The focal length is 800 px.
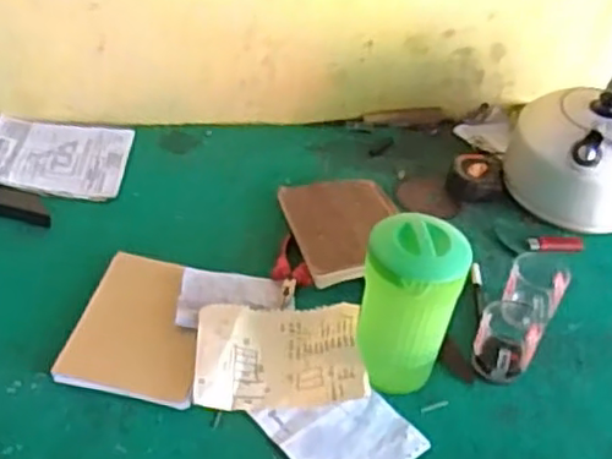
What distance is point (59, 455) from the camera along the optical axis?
2.767 feet

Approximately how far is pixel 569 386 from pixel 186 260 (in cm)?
52.3

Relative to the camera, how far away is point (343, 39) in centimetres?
126.8

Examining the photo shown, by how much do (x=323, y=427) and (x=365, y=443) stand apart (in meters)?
0.050

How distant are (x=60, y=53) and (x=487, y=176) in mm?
674

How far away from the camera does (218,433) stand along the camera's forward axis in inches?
34.87

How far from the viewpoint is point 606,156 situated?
1.138 metres

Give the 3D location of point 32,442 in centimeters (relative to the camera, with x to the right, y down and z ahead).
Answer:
(-29.8, 23.2, 85.5)

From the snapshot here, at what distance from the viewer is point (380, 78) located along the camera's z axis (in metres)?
1.327

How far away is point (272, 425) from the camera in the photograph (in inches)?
35.46

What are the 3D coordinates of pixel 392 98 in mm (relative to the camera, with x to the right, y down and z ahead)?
(141, -217, 1354)

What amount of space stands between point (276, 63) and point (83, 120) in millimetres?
320

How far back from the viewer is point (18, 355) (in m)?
0.947

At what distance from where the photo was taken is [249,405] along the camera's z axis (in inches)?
36.00

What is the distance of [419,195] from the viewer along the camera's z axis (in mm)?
1227

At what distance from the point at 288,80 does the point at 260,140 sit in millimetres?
106

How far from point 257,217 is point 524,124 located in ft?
1.377

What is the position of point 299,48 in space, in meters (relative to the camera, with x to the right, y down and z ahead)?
(-0.012, -0.281, 1.257)
